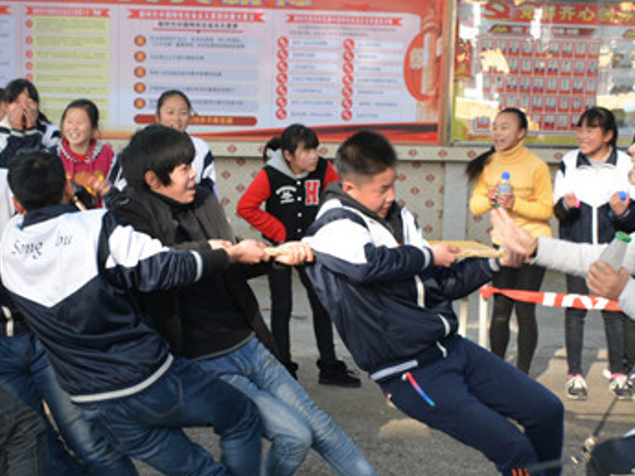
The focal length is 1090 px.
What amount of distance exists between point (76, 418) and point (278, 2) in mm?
7034

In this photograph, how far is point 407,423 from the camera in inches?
242

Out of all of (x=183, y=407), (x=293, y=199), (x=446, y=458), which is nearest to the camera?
(x=183, y=407)

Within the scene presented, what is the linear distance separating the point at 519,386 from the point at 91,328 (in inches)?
67.0

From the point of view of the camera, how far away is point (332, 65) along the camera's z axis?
10.7 m

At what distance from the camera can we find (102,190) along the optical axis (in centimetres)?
631

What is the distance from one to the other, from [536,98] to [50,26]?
482cm

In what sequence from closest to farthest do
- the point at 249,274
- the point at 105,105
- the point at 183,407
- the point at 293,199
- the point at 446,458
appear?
the point at 183,407, the point at 249,274, the point at 446,458, the point at 293,199, the point at 105,105

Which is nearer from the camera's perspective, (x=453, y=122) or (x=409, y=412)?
(x=409, y=412)

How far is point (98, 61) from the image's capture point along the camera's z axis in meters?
10.3

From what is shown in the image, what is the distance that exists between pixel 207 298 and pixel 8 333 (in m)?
0.84

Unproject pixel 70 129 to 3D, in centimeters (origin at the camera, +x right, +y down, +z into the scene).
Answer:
(-154, -68, 672)

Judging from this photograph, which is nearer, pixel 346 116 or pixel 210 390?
pixel 210 390

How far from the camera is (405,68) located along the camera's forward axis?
10.8 meters

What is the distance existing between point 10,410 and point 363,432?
2548 mm

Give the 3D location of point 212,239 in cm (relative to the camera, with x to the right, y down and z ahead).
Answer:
(-42, 1, 428)

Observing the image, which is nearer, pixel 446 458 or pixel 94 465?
pixel 94 465

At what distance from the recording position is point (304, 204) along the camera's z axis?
6847 mm

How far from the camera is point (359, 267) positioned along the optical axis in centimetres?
405

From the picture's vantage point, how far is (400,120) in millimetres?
10857

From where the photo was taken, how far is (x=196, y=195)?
4.47 m

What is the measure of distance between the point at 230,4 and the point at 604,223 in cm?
497

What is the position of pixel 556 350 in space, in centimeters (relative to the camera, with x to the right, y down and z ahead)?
(179, 85, 824)
